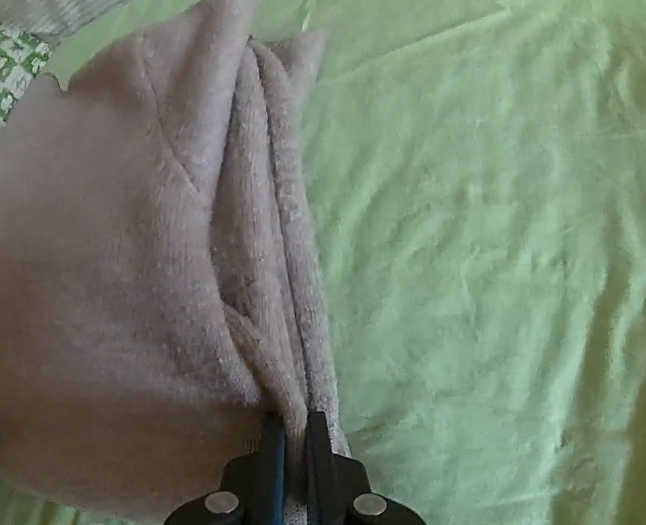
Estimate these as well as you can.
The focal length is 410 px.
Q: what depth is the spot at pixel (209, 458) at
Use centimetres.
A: Somewhere near 12.1 centimetres.
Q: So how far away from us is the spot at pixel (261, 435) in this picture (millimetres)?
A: It's roughly 104 millimetres from the lens.
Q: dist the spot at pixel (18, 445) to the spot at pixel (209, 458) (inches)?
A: Around 4.5 inches.
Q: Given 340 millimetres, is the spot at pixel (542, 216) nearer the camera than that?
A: Yes
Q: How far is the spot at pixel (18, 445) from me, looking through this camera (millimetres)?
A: I'd say 144 millimetres.
